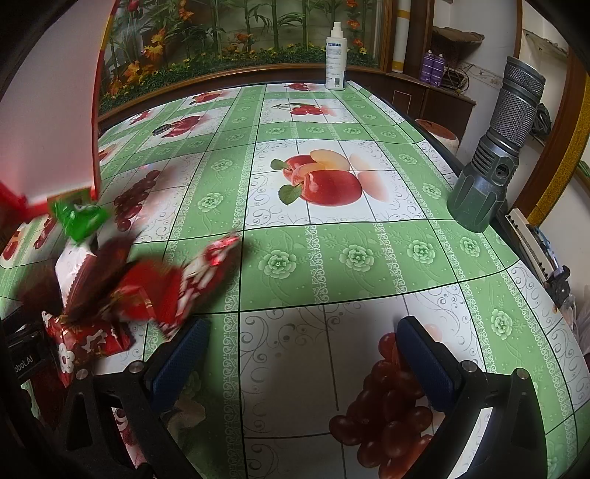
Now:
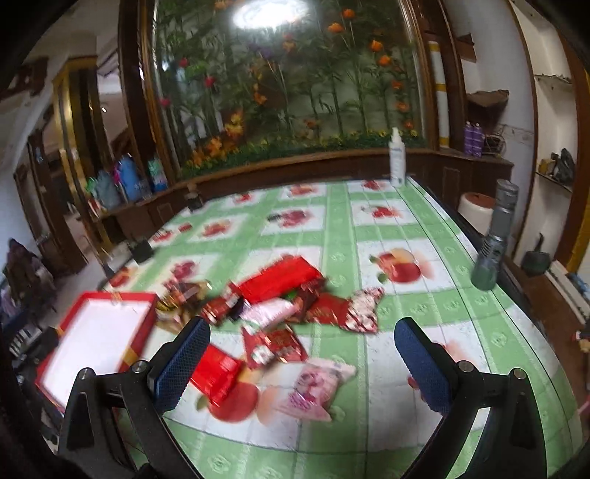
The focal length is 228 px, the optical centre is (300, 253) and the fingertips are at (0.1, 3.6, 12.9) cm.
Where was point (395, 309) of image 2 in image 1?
[306, 256]
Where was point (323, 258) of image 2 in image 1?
[199, 168]
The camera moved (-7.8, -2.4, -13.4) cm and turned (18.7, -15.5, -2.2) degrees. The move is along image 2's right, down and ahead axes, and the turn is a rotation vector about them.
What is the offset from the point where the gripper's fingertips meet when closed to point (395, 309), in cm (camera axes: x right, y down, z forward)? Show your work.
In image 1: (306, 256)
Lens distortion: too large to triangulate
Estimated depth ≈ 26.0 cm
Right of the camera ≈ 11.7 cm
Down from the camera ≈ 6.9 cm
From the fingertips = (right, down, depth) - fingertips = (11.7, 6.9, 26.0) - (0.1, 3.6, 12.9) = (11.6, 3.3, 13.1) cm
Would the fingertips close on that exact spot? no
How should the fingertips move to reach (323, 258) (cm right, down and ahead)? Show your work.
In image 1: (199, 168)
Lens distortion: too large to triangulate
Estimated depth ≈ 37.5 cm
Right of the camera = (x - centre x) × depth / focal length = (323 - 300) × 37.5 / 228 = 3.8 cm
Down from the camera = (y - centre y) × depth / focal length = (258 - 253) × 37.5 / 228 = 0.8 cm
From the fingertips = (right, down, depth) - fingertips = (3.8, 0.8, 37.5) - (0.1, 3.6, 12.9) = (3.7, -2.8, 24.6) cm
Would the fingertips close on that exact spot? no
